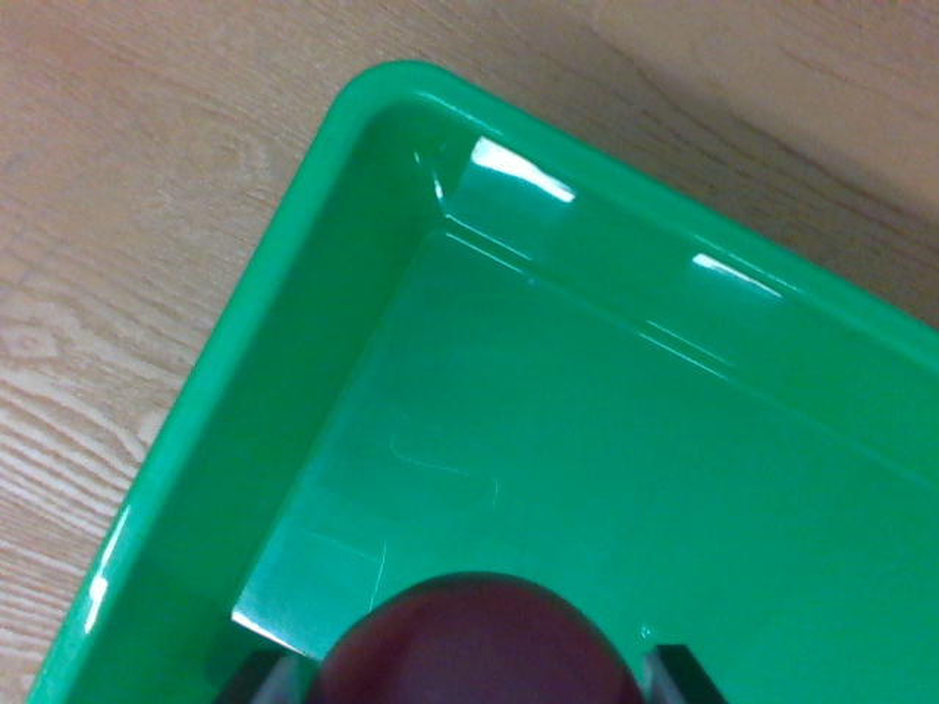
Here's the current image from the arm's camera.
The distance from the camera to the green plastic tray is 39.1 cm.
